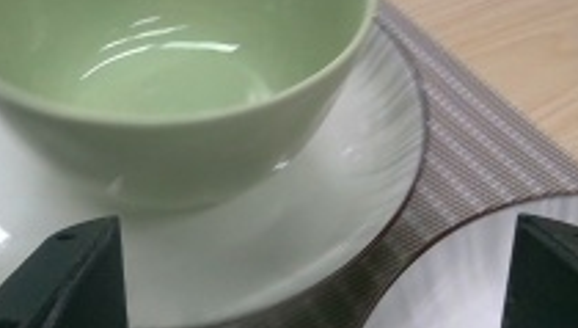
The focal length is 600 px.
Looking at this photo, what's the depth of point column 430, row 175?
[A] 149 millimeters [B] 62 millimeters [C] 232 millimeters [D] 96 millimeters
C
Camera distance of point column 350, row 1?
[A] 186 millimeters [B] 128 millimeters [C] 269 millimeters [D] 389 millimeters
A
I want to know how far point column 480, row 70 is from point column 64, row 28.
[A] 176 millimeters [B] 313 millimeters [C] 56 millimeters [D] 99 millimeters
A
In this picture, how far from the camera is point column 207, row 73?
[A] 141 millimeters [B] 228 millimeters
B
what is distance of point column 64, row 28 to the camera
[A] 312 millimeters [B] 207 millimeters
B
